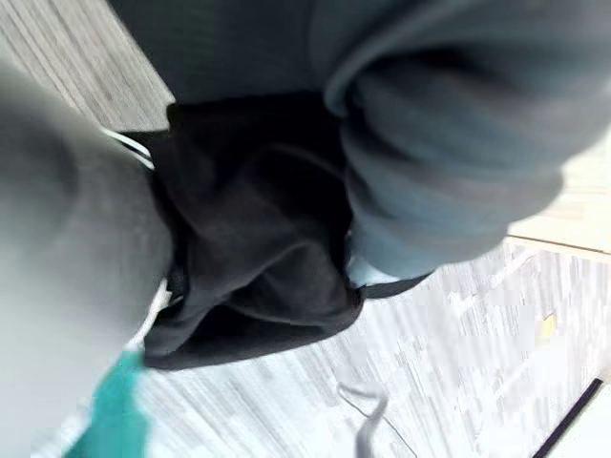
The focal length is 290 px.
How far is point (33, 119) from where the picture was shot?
0.328 ft

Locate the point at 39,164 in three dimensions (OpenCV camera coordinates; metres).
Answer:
(-0.095, -0.025, 0.099)

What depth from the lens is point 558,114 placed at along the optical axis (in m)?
0.06

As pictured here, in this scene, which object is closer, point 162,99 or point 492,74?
point 492,74

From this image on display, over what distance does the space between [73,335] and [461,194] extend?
0.15 metres

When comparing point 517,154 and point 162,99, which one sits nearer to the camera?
point 517,154

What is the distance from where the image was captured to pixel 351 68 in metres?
0.07

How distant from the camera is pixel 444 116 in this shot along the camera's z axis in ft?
0.21

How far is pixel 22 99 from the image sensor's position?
0.322ft

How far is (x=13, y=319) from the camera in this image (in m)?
0.10

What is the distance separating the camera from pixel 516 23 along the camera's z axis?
0.05 m

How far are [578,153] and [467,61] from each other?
0.04 metres

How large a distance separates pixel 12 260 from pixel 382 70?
0.13 meters

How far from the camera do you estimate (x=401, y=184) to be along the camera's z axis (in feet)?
0.25

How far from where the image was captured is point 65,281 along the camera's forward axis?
11.0 cm

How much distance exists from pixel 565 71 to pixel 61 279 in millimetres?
161

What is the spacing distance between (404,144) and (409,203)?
0.02 meters

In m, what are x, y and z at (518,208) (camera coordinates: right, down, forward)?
(0.058, -0.008, 0.081)

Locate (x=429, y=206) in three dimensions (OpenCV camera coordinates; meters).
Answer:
(0.032, -0.009, 0.080)

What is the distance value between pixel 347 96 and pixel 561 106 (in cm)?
4.8
